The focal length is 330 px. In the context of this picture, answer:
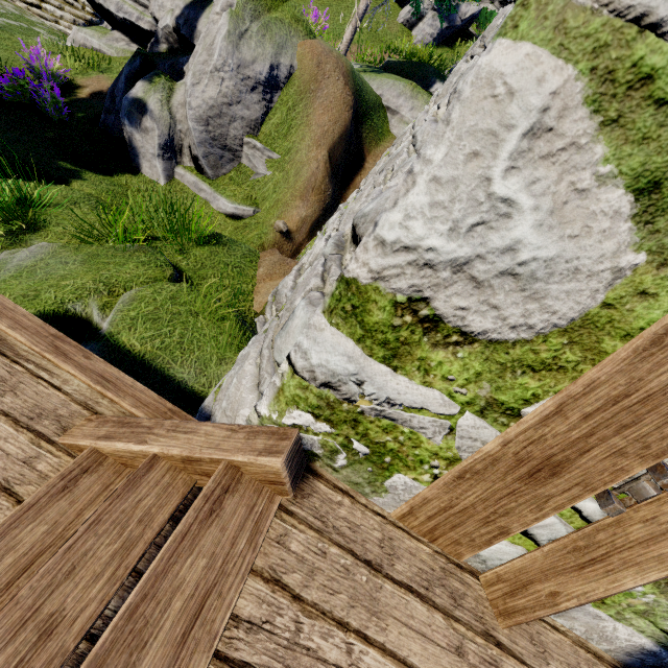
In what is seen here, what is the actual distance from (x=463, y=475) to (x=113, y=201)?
601 cm

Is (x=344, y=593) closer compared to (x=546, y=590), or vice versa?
(x=344, y=593)

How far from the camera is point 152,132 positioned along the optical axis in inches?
212

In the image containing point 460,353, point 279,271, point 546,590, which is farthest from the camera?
point 279,271

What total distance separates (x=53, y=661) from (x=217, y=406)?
1.43m

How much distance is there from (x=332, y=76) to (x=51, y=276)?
5.20 meters

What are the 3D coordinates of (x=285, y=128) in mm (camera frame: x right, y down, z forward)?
(-812, -3433, 5590)

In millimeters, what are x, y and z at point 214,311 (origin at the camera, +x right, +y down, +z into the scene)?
(-1236, -232, 3455)

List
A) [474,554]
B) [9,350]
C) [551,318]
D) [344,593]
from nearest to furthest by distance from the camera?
1. [551,318]
2. [344,593]
3. [474,554]
4. [9,350]

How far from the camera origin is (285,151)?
565 cm

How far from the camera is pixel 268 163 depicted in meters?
5.70

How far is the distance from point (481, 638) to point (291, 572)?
0.89 metres

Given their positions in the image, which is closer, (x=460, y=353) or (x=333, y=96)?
(x=460, y=353)

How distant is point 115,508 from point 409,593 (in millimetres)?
1178

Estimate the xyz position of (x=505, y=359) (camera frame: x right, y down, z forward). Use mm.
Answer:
(561, 84, 1092)

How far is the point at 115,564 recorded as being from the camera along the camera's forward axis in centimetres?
109

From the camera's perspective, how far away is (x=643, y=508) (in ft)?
3.76

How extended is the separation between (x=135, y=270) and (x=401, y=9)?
1975cm

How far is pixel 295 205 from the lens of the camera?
564 centimetres

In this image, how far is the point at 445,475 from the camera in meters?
1.38

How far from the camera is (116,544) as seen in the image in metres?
1.13

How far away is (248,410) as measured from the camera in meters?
1.88

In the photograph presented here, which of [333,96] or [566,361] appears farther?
[333,96]
